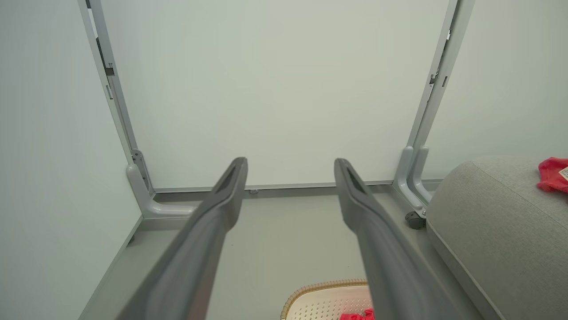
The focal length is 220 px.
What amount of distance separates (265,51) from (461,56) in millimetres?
626

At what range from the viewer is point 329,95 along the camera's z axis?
0.693m

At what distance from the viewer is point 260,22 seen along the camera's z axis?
0.575 meters

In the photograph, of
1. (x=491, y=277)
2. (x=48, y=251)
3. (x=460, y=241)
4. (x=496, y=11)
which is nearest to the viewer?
(x=48, y=251)

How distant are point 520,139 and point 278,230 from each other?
1.058 meters

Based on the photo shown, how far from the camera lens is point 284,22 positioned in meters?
0.583

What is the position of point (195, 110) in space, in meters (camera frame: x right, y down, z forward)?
(-0.270, -0.132, 0.663)

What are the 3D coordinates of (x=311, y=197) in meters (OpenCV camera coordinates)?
(0.109, 0.178, 0.890)

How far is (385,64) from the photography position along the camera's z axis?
2.191 ft

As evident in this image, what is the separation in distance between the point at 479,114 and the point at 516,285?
0.633 meters

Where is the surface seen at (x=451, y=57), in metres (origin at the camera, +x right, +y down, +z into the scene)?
(0.533, -0.309, 0.679)

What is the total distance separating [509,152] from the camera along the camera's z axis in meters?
0.887

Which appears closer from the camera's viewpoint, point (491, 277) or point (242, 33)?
point (491, 277)

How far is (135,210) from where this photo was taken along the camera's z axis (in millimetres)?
624

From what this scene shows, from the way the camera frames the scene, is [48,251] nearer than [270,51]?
Yes

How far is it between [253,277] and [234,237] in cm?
15.0

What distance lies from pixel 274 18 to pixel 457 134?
0.785 meters

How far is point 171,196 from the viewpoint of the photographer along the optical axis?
81.4cm

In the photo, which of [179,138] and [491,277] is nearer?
[491,277]

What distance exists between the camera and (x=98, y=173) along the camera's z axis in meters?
0.478

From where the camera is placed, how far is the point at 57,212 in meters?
0.370

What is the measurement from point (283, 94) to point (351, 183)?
616 mm

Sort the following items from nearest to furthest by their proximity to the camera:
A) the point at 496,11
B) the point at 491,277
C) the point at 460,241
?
1. the point at 491,277
2. the point at 460,241
3. the point at 496,11
